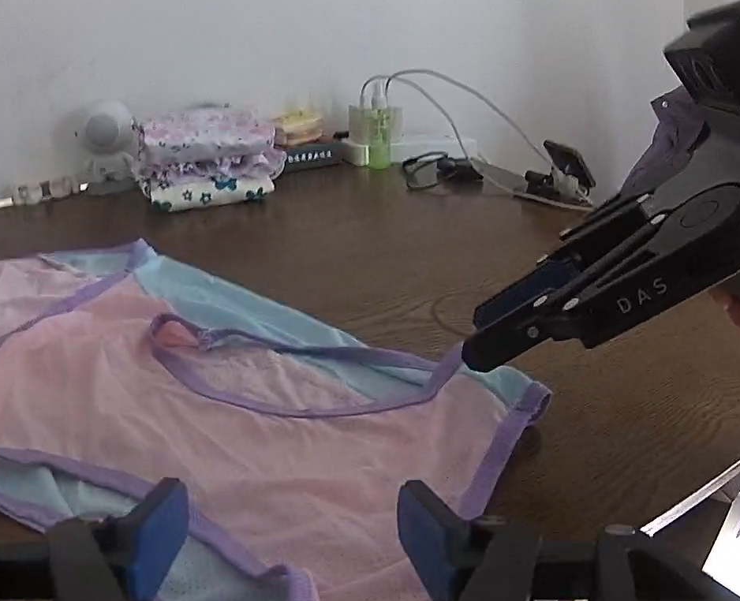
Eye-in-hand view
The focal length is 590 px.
<question>Give me the direct distance from pixel (487, 65) to the dark wooden table at (374, 257).</question>
<answer>Approximately 0.678 meters.</answer>
<question>Give me the direct distance from pixel (420, 438) to pixel (478, 574).</question>
<answer>Approximately 0.218 meters.</answer>
<question>Give me the direct distance from pixel (117, 509) to pixel (139, 42).</question>
<answer>Approximately 0.736 meters.</answer>
<question>Give me the direct distance from pixel (206, 162) to pixel (359, 86).</question>
<answer>Approximately 0.384 meters.</answer>
